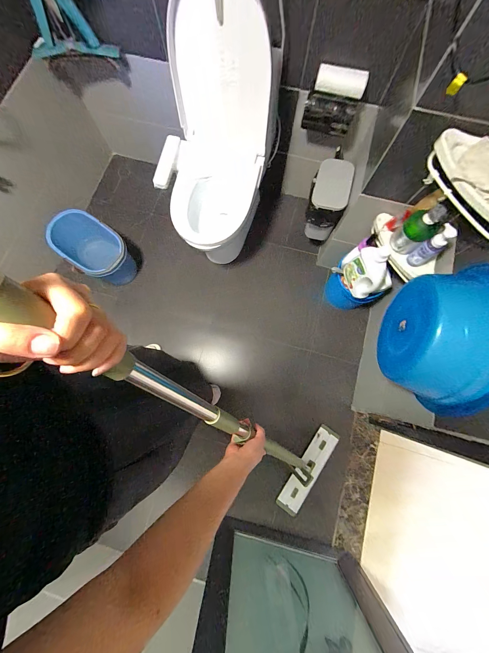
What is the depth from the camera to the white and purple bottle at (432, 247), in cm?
84.7
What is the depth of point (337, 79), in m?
0.888
